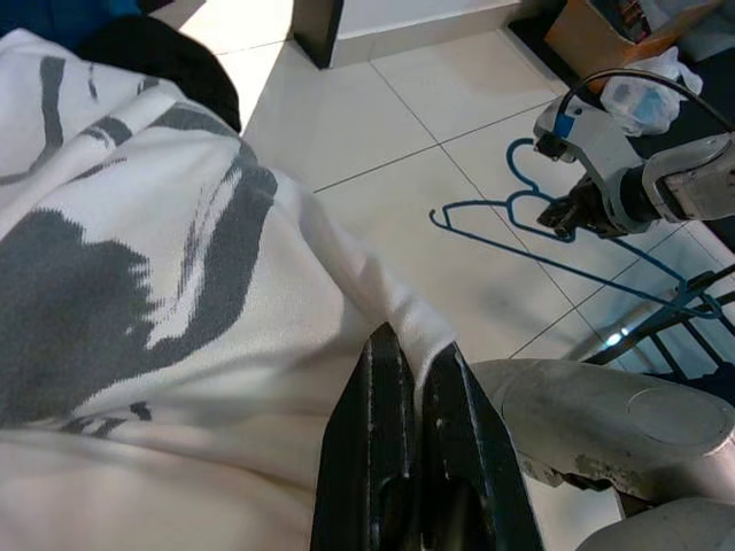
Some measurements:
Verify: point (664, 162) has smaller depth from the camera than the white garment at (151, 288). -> no
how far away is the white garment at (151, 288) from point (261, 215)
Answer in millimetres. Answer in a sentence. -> It comes to 32 mm.
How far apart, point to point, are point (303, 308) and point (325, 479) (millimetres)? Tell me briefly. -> Close to 46 mm.
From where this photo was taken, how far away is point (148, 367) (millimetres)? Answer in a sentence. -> The camera is 104 mm from point (148, 367).
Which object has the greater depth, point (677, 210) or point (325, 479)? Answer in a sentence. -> Point (677, 210) is further.
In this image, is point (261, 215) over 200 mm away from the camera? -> no
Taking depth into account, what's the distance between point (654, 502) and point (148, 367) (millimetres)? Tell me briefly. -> Looks like 346 mm.
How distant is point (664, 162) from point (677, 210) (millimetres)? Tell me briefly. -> Around 42 mm.
